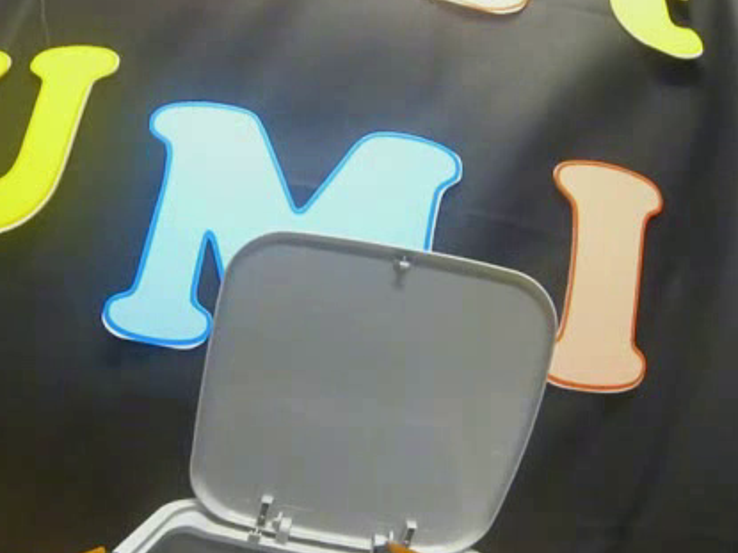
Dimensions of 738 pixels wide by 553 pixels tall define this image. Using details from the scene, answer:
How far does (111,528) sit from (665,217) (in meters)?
0.767

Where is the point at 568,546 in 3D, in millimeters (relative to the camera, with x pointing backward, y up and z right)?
(-570, -347, 253)

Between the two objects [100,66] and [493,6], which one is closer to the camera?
[100,66]

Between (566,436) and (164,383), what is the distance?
0.441 meters

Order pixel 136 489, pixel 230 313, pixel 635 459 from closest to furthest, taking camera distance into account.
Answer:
pixel 230 313
pixel 136 489
pixel 635 459

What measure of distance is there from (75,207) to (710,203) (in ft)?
2.550

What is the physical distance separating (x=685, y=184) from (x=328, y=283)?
23.02 inches

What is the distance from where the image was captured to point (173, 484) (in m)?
0.524

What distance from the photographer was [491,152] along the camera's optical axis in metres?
0.611

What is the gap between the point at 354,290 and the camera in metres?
0.285

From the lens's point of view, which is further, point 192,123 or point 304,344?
point 192,123

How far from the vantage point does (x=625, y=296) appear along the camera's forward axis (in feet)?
2.006

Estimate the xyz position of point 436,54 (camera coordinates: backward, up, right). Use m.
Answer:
(-0.626, 0.297, 0.091)

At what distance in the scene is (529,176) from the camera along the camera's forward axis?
0.613 meters

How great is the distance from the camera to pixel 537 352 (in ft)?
0.978

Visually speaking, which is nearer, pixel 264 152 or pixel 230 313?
pixel 230 313

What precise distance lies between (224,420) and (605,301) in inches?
18.77

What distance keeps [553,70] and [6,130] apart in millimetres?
673

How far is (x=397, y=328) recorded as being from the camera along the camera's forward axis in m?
0.289

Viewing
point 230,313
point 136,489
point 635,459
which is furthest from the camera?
point 635,459

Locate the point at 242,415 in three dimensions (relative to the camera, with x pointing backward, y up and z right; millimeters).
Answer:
(-287, -84, -65)

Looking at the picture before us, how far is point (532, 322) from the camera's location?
11.65 inches

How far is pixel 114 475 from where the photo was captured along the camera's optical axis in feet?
1.701
